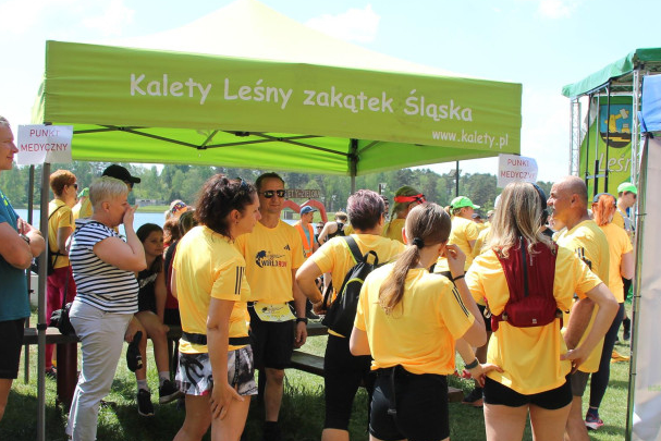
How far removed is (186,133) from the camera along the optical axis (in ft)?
24.0

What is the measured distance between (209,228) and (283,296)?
1339 mm

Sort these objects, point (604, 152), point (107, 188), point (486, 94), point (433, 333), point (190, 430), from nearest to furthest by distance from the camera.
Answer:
point (433, 333) < point (190, 430) < point (107, 188) < point (486, 94) < point (604, 152)

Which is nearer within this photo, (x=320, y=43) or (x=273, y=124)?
(x=273, y=124)

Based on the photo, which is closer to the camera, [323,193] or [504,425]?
[504,425]

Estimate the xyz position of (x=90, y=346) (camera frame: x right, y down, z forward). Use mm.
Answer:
(-1327, 701, 4153)

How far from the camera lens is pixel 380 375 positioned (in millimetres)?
2628

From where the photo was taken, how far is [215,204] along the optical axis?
3199 millimetres

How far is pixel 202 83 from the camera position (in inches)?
176

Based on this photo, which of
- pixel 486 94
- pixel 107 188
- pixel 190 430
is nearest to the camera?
pixel 190 430

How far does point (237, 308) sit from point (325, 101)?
73.8 inches

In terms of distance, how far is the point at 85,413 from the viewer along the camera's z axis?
4.20 meters

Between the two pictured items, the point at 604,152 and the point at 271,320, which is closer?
the point at 271,320

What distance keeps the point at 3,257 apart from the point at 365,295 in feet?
5.55

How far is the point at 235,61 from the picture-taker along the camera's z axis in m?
4.52

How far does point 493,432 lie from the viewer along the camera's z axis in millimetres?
2910

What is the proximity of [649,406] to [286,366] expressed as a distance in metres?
2.33

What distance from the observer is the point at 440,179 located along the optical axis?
131 feet

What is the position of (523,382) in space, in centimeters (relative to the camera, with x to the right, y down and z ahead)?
(75, 63, 286)

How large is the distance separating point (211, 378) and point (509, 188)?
146 centimetres

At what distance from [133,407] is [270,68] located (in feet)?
9.16

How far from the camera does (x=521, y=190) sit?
2.97 meters

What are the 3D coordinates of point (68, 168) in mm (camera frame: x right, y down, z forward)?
(-2401, -473, 6971)
